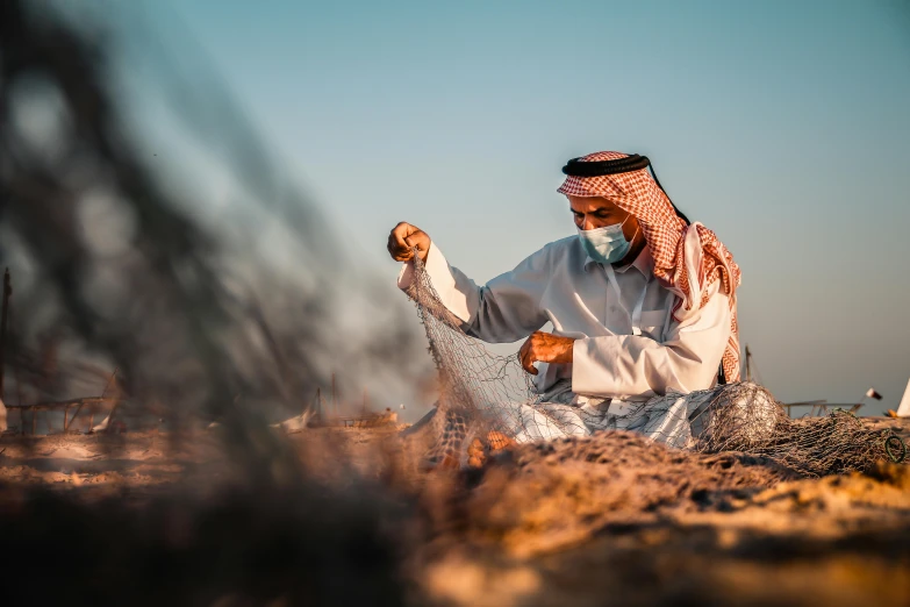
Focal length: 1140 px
Operator: Ranking the spot at (164,418) and the white thobe by distance from the camera, which comes out farther? Return JSON.
Robot: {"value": "white thobe"}
Operator: Distance of the face mask @ (606,242) from the lens? Measure in m. Roughly is fine. Return JSON.
Robot: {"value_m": 3.7}
Operator: Measure the white thobe @ (592,320) to the face mask @ (606,242), straight line. Measure in m. Roughly is fine. Return JSON.
Robot: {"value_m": 0.3}
Operator: Determine whether the spot at (229,263) or the man sitting is closer to the camera. Return JSON.
Robot: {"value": "spot at (229,263)"}
Operator: Is the distance from the camera to the spot at (41,248) smaller than the distance from the camera to the fishing net @ (668,419)? Return JSON.
Robot: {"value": true}
Operator: From the camera, how far is the red and white keffiyeh? Measure in m. Roughly is fine. Return JSON.
Robot: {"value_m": 3.6}
Operator: Please tell me the depth of the spot at (728,437) as seen from the camera. Measure in m. Roughly is fine. Return JSON.
Robot: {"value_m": 3.2}
